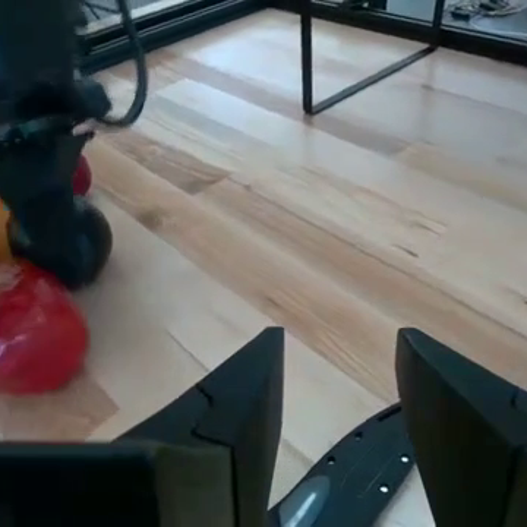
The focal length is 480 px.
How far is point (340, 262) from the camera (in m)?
0.289
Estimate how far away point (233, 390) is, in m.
0.073
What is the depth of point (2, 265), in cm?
22.6
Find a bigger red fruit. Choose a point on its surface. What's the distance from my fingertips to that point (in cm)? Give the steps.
Where the fingertips would meet: at (341, 348), depth ≈ 10.9 cm
Bigger red fruit: at (10, 302), depth ≈ 20.6 cm
Ahead = object depth - fingertip depth = 20.6 - 10.9 = 9.7 cm
Right of the fingertips ≈ -13.5 cm
Down from the fingertips ≈ -0.3 cm
Distance = sqrt(ahead^2 + right^2 + down^2) = sqrt(9.7^2 + (-13.5)^2 + (-0.3)^2) = 16.6 cm
